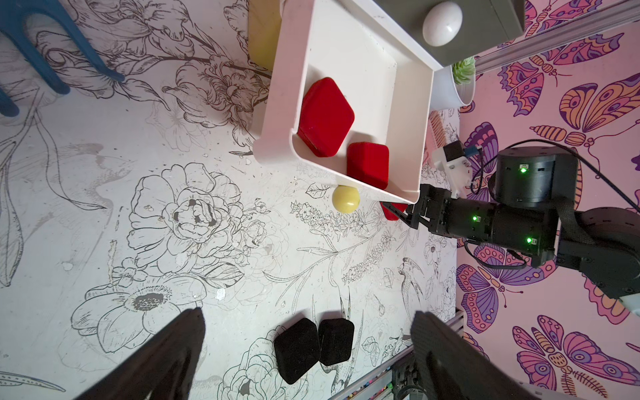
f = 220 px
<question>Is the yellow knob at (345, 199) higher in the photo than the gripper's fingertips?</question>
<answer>Yes.</answer>
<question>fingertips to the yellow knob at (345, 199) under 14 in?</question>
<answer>Yes.</answer>
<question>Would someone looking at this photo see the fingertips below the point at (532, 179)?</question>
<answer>Yes.</answer>
